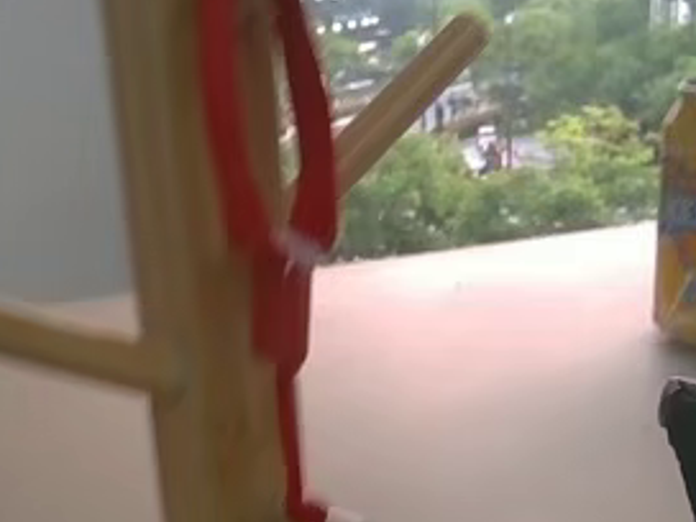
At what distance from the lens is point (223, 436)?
0.597ft

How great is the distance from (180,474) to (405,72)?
3.29 inches

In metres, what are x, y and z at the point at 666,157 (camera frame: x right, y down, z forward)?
(0.144, -0.046, 0.486)

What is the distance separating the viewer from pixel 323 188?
0.170 metres

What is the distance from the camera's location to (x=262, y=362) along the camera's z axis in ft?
0.591

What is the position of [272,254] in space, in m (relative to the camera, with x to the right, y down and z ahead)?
(-0.013, -0.001, 0.169)

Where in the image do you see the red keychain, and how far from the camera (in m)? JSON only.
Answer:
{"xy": [275, 162], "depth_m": 0.168}

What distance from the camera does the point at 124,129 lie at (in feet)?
0.558

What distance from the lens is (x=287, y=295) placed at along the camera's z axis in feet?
0.566

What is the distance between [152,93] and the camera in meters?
0.166

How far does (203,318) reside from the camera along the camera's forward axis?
0.573 feet

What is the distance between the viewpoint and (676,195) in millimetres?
484
